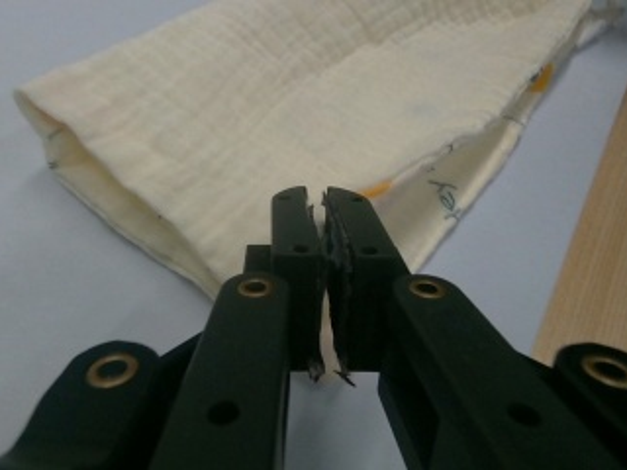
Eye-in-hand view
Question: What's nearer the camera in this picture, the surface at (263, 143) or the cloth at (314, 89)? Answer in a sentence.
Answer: The nearer one is the surface at (263, 143).

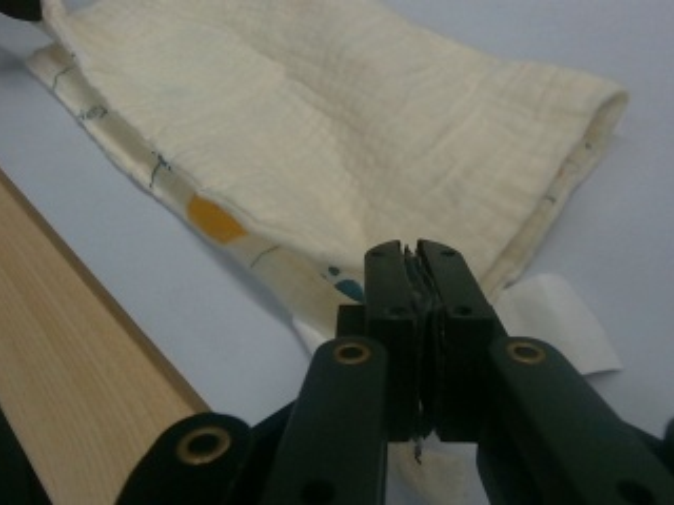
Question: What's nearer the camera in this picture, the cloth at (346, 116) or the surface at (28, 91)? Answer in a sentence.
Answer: The nearer one is the cloth at (346, 116).

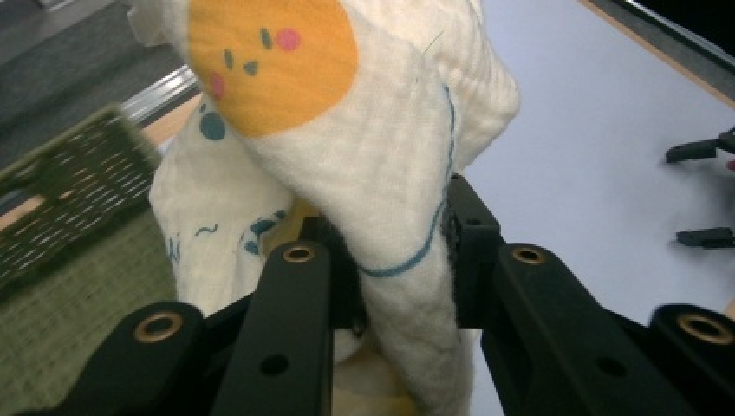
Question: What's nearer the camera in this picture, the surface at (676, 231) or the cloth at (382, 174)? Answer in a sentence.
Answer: The nearer one is the cloth at (382, 174).

